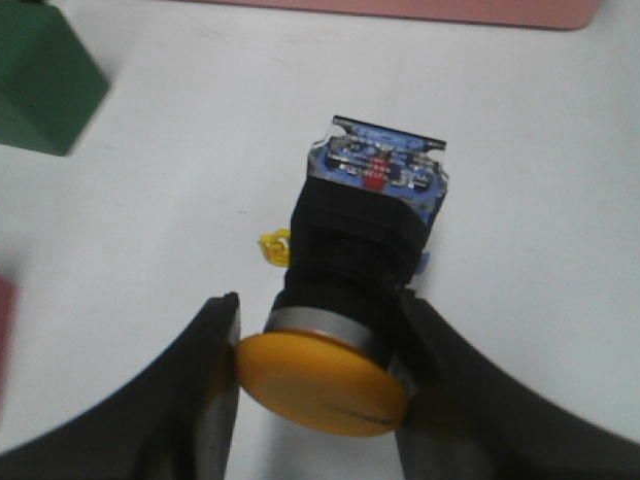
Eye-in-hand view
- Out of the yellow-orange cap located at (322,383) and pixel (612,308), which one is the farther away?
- Pixel (612,308), I'd say.
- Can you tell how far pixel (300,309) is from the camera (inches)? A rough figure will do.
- Roughly 4 inches from the viewpoint.
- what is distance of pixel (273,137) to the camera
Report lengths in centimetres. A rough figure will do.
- 25 centimetres or so.
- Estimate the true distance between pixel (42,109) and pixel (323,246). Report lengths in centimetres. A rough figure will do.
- That's roughly 18 centimetres.
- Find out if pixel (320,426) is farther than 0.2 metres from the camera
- No.
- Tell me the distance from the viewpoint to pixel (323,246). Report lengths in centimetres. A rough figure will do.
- It's 12 centimetres away.
